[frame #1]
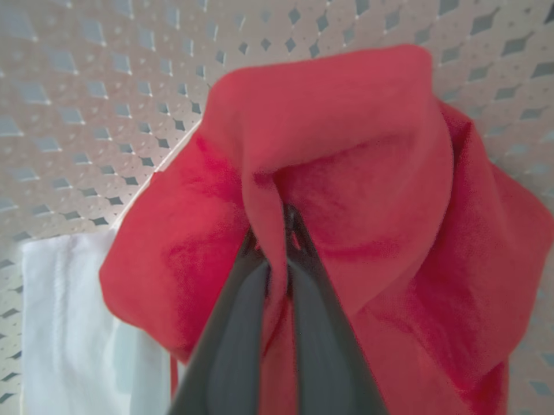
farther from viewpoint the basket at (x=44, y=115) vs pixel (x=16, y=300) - Pixel (x=16, y=300)
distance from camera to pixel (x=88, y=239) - 0.13 metres
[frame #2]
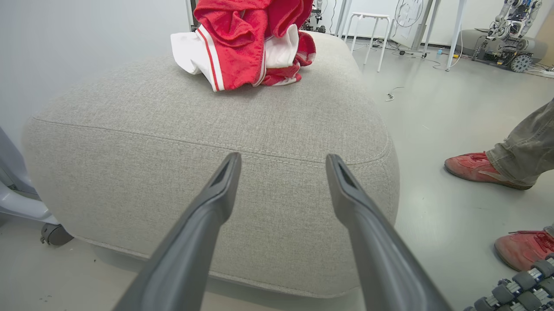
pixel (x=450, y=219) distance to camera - 0.56 metres
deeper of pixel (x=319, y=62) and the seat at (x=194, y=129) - Pixel (x=319, y=62)
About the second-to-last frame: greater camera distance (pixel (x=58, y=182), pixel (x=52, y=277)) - Pixel (x=52, y=277)
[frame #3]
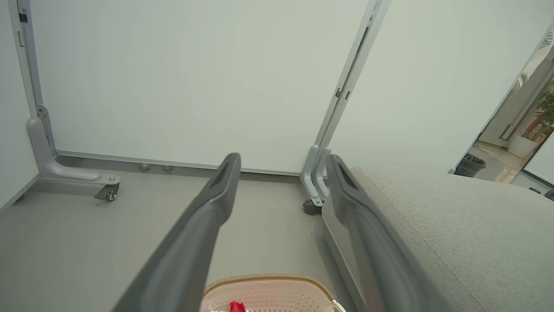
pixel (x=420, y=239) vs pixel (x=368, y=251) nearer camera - Pixel (x=368, y=251)
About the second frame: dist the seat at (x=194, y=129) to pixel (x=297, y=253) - 0.19 metres
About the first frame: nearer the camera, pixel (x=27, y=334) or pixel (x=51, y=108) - Pixel (x=51, y=108)
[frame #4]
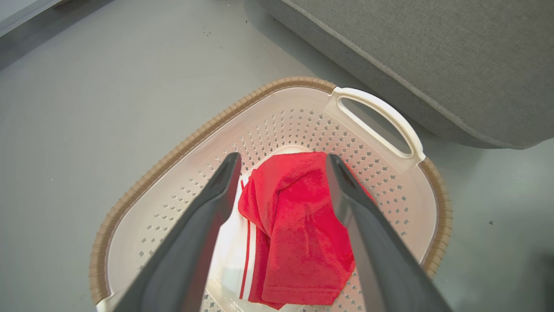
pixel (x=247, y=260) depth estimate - 0.29 metres
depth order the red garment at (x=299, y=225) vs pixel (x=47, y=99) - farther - Pixel (x=47, y=99)
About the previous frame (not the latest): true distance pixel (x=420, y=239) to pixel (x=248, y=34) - 0.71 metres
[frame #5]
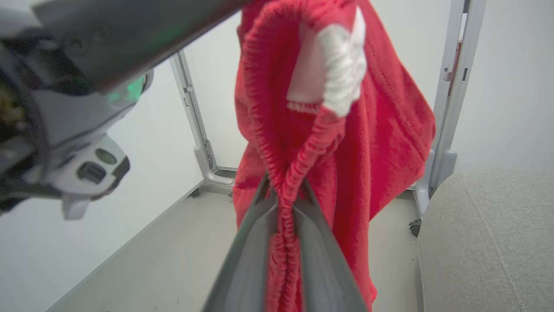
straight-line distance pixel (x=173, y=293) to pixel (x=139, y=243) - 0.31 metres
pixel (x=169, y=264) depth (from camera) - 0.72 metres
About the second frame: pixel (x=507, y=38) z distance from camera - 2.03 metres
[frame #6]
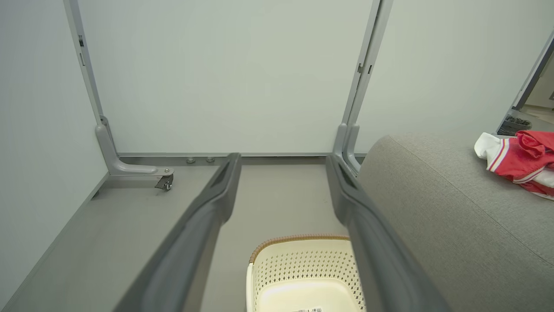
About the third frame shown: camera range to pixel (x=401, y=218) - 0.48 metres
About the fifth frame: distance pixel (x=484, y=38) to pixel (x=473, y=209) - 0.51 metres
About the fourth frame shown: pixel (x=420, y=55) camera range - 0.24 metres
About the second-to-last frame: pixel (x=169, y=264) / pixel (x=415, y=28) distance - 1.07 metres
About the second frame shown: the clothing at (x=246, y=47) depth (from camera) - 0.27 metres
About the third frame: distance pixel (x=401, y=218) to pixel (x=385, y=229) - 0.50 metres
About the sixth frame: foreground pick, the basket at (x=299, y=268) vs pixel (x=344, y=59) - The basket at (x=299, y=268)
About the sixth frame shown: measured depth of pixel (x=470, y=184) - 0.44 metres
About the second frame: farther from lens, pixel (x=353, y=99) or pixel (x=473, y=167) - Pixel (x=473, y=167)
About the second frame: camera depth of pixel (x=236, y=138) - 0.23 metres
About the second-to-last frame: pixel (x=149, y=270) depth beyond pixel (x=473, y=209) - 0.36 metres
